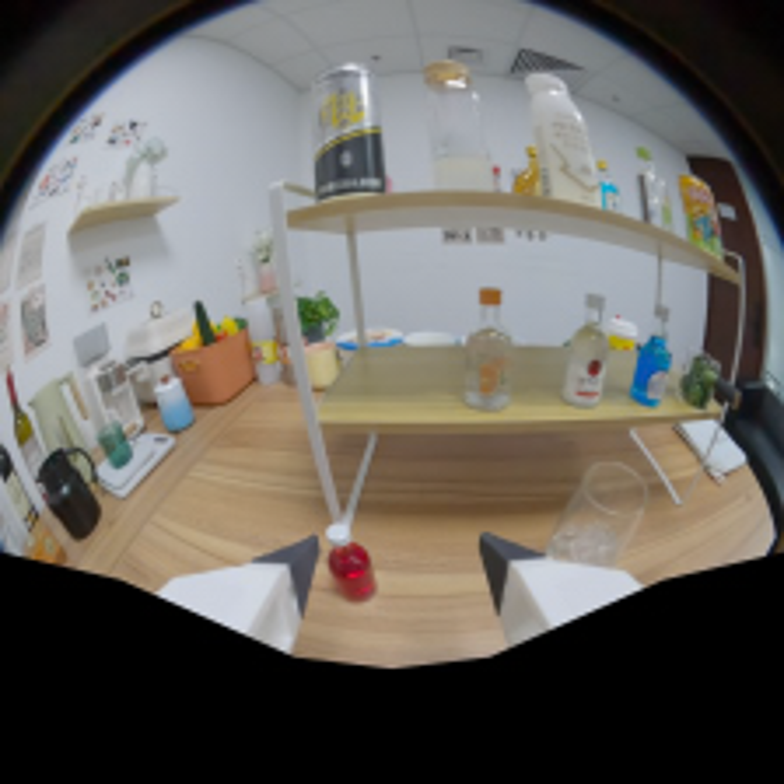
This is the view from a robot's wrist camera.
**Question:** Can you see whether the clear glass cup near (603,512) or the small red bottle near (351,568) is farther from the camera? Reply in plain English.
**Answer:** The more distant is the small red bottle.

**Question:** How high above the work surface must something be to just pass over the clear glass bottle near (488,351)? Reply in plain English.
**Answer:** Its top is 24.7 centimeters up.

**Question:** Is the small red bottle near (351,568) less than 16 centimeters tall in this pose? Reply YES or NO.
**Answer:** YES

